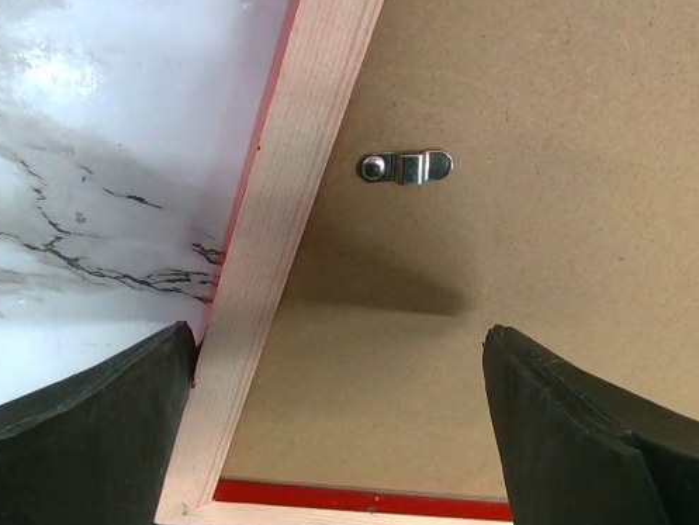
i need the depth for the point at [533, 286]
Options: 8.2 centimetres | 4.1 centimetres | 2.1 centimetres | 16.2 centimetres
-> 16.2 centimetres
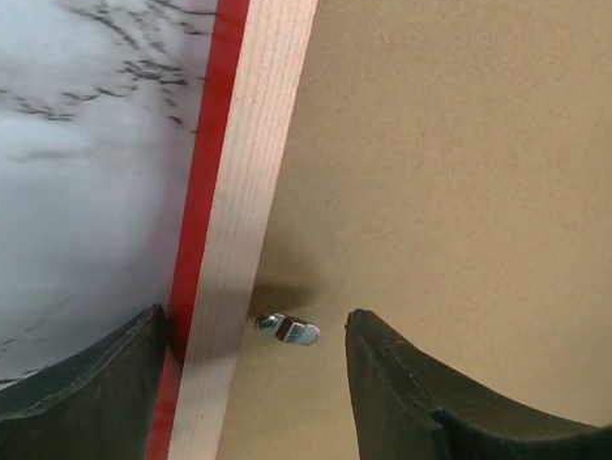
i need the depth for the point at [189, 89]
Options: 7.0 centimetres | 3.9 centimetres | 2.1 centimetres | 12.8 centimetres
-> 12.8 centimetres
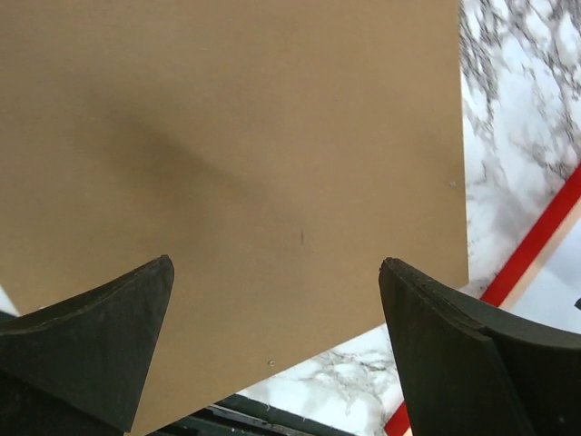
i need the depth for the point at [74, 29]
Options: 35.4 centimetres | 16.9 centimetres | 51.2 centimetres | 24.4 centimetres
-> 16.9 centimetres
